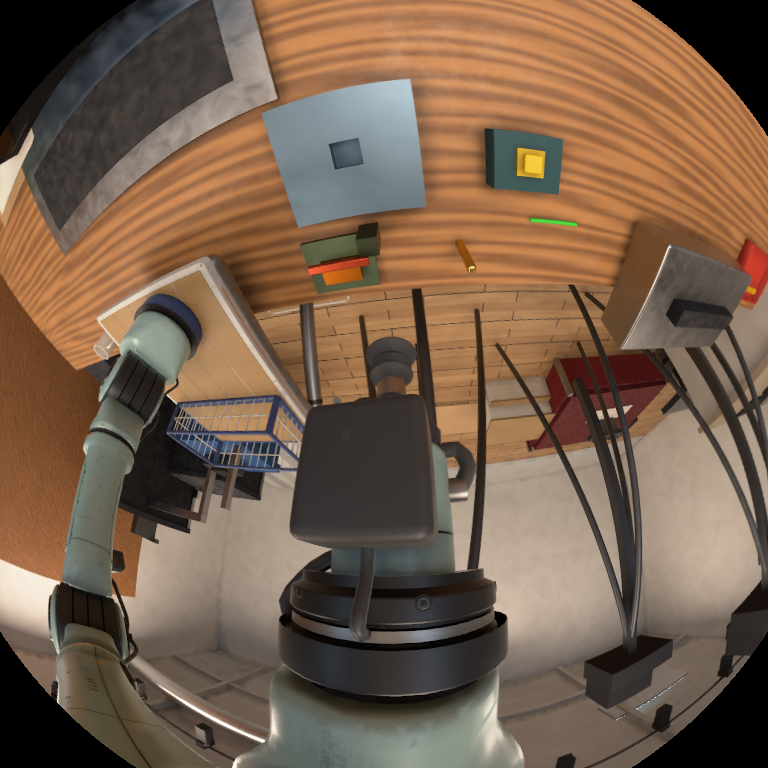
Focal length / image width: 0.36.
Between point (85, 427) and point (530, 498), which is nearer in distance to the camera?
point (85, 427)

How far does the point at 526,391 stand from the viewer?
4.922 feet

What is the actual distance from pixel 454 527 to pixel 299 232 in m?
4.947

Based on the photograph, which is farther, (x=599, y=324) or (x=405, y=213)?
(x=599, y=324)

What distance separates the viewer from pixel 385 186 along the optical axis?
0.420m

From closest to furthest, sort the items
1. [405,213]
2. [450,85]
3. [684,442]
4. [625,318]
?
1. [450,85]
2. [405,213]
3. [625,318]
4. [684,442]

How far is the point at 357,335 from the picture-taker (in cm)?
183.9

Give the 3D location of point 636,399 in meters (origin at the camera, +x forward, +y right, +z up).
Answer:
(1.744, 2.279, -0.140)

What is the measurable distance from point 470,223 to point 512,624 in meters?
5.410

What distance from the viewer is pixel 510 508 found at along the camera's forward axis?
429.5 centimetres

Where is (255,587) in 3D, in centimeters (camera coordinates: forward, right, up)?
(393.3, -250.8, -397.2)

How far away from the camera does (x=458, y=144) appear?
365 millimetres

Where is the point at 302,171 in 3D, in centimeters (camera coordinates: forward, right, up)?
(38.8, -15.1, 39.3)

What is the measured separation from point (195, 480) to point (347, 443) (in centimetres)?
257.3

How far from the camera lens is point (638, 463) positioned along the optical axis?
361.8 cm

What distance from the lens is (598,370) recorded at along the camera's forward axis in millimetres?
1757

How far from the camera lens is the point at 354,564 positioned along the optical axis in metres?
0.063

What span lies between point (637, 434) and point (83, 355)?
670.4 centimetres

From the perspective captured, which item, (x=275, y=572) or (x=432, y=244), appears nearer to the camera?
(x=432, y=244)

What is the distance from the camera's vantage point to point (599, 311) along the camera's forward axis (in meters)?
1.531

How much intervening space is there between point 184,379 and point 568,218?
1077 mm

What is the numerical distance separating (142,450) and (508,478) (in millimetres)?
5356

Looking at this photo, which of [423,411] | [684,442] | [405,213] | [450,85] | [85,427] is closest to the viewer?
[423,411]
